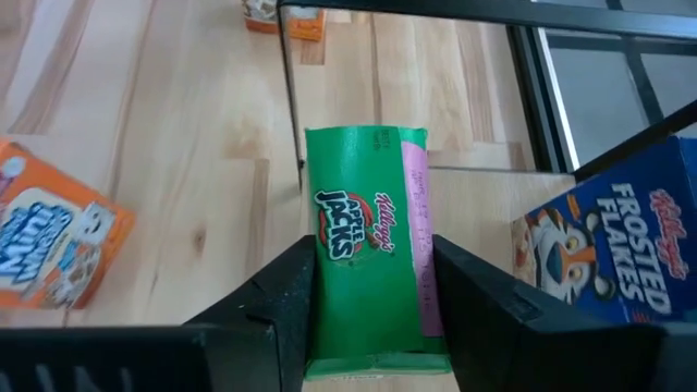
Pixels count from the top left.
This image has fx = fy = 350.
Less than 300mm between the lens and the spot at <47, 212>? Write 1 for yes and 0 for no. 1
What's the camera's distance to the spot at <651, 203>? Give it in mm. 133mm
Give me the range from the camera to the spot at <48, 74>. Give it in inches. 11.9in
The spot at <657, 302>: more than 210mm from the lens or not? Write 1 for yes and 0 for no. 0
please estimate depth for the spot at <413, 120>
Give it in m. 0.314m
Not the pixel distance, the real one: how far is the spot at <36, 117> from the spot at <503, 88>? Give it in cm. 40.8cm
